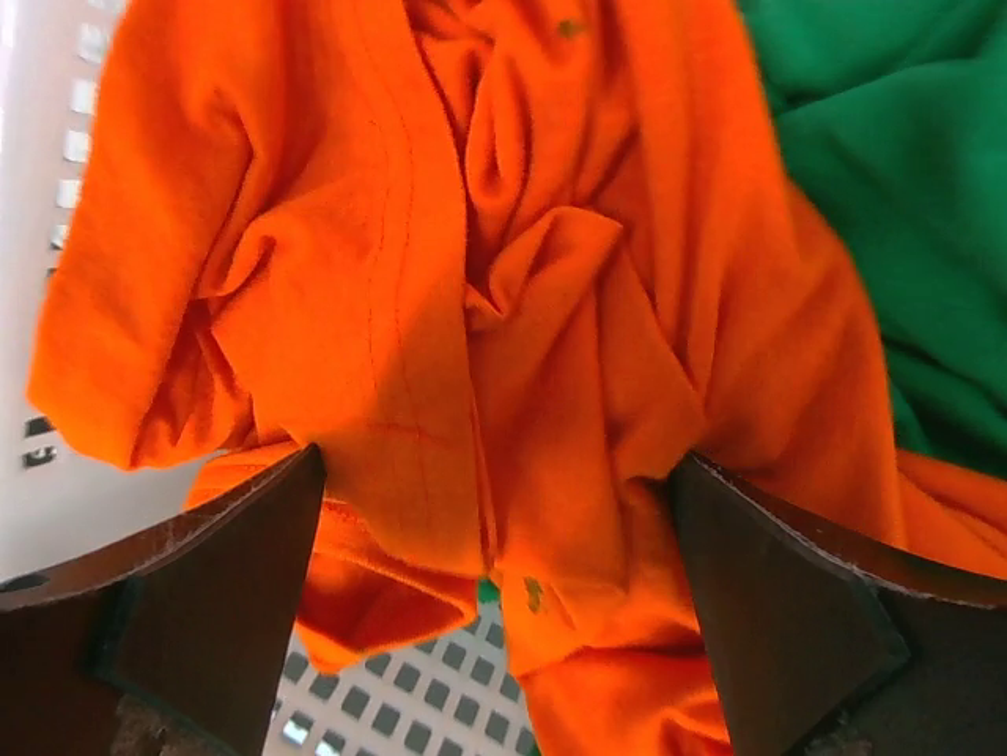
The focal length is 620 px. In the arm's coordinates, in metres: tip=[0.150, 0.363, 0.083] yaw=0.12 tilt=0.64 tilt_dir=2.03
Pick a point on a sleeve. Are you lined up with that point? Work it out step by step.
Sleeve: pixel (134, 381)
Spot straight below the gripper: (492, 465)
Gap right in the image: about -0.081 m
Gap up in the image: about 0.023 m
Image right, in the arm's axes = (cos(yaw), sin(yaw)) = (cos(0.12), sin(0.12)) = (0.993, 0.120)
Image up, in the arm's axes = (-sin(yaw), cos(yaw)) = (-0.120, 0.993)
Move = gap right * image right + gap up * image up = -0.081 * (0.993, 0.120) + 0.023 * (-0.120, 0.993) = (-0.083, 0.013) m
Goal = tip + move = (0.150, 0.363) + (-0.083, 0.013) = (0.067, 0.376) m
Distance to move = sqrt((-0.083)^2 + 0.013^2) = 0.084 m
Lined up (within 0.02 m)? 0.084 >= 0.02, so no
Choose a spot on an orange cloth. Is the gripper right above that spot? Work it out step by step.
Orange cloth: pixel (494, 251)
Spot straight below the gripper: (492, 465)
Gap right in the image: about 0.004 m
Gap up in the image: about 0.052 m
Image right, in the arm's axes = (cos(yaw), sin(yaw)) = (cos(0.12), sin(0.12)) = (0.993, 0.120)
Image up, in the arm's axes = (-sin(yaw), cos(yaw)) = (-0.120, 0.993)
Move = gap right * image right + gap up * image up = 0.004 * (0.993, 0.120) + 0.052 * (-0.120, 0.993) = (-0.002, 0.052) m
Goal = tip + move = (0.150, 0.363) + (-0.002, 0.052) = (0.148, 0.415) m
Distance to move = sqrt((-0.002)^2 + 0.052^2) = 0.052 m
Lined up (within 0.02 m)? 0.052 >= 0.02, so no
